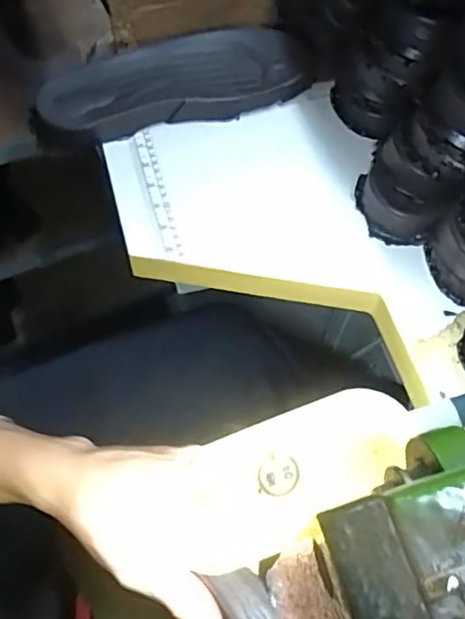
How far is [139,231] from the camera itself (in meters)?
0.54

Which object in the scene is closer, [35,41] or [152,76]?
[152,76]

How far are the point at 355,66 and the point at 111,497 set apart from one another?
1.477ft

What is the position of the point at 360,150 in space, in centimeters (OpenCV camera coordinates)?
(13.4, -16.6, 59.7)

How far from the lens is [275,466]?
6.65 inches

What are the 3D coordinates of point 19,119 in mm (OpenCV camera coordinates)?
(-285, -256, 787)

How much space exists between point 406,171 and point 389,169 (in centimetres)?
1.7

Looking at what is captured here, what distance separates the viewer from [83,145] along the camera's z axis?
0.58 meters

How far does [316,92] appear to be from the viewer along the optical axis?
24.41 inches

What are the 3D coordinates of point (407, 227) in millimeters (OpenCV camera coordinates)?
(159, -75, 523)

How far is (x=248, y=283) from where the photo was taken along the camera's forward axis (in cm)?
53.0

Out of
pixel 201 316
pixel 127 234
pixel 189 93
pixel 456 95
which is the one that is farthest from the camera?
pixel 201 316

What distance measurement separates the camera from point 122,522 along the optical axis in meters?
0.31

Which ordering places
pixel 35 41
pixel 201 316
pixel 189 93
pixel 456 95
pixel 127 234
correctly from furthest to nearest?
1. pixel 35 41
2. pixel 201 316
3. pixel 189 93
4. pixel 127 234
5. pixel 456 95

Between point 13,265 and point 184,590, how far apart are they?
2.410 ft

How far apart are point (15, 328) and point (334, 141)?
71.1 cm

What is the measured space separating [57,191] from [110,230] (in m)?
0.10

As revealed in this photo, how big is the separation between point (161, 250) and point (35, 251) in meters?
0.46

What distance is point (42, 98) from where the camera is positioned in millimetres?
589

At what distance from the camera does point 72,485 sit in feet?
1.06

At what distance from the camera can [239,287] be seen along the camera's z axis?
53.6 centimetres

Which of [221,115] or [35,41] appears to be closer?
[221,115]

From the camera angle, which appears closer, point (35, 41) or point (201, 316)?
point (201, 316)
